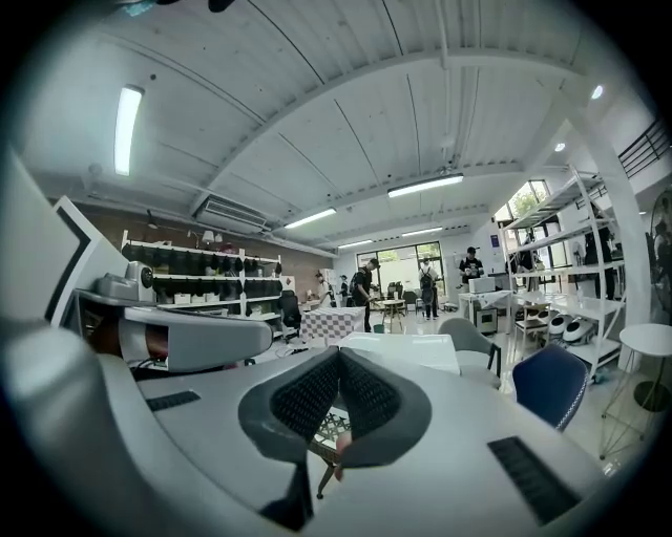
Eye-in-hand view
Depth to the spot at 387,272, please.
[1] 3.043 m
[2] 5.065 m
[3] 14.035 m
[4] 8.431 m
2
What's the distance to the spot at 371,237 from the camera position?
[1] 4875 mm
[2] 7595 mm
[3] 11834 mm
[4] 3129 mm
1
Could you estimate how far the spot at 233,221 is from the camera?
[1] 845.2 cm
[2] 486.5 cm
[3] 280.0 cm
3
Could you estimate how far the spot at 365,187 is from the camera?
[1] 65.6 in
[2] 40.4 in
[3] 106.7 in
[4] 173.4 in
3
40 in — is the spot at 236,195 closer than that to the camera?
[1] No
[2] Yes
1
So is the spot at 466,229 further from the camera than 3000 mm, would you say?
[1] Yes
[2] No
1
